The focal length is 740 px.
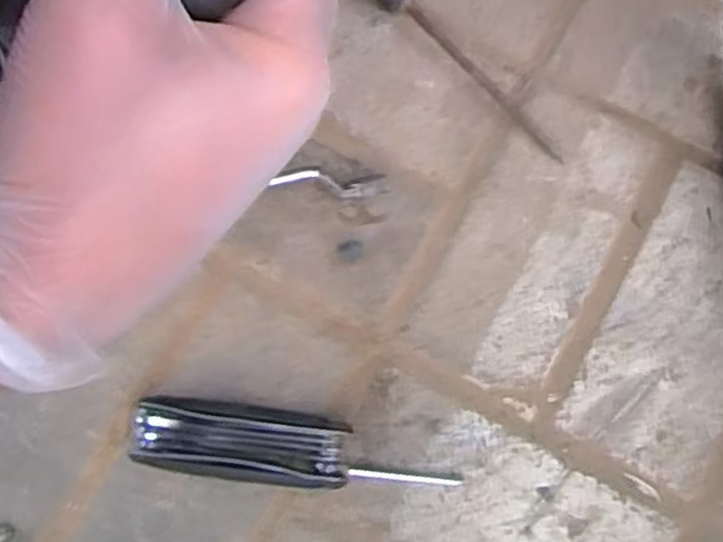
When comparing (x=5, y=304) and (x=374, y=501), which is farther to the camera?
(x=374, y=501)

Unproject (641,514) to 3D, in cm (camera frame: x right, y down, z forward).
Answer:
(15.3, 13.4, 40.1)

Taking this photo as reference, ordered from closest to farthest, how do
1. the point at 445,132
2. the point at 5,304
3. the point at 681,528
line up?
the point at 5,304 → the point at 681,528 → the point at 445,132

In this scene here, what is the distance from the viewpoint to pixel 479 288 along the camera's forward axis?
431 millimetres

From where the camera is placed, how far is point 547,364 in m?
0.420

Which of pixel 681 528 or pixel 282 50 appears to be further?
pixel 681 528

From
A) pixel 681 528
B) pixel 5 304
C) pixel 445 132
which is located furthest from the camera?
pixel 445 132

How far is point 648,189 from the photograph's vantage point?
1.458 ft

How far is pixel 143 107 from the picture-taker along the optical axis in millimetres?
165

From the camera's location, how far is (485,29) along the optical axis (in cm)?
47.4

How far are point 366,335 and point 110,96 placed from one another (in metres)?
0.279

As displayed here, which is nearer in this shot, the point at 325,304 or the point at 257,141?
the point at 257,141

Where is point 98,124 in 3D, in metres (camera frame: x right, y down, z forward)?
(-0.057, -0.032, 0.163)

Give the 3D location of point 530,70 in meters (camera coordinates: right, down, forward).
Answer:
(0.107, -0.128, 0.467)

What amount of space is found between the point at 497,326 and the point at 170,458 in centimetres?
19.4

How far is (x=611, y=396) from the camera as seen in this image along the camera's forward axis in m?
0.415

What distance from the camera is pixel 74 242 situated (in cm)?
16.6

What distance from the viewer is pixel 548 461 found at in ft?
1.339

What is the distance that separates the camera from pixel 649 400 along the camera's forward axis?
1.358ft

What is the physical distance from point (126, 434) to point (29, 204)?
28.0 centimetres

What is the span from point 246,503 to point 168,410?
0.066m

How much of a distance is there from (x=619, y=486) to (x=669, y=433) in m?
0.041

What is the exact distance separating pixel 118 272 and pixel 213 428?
244mm
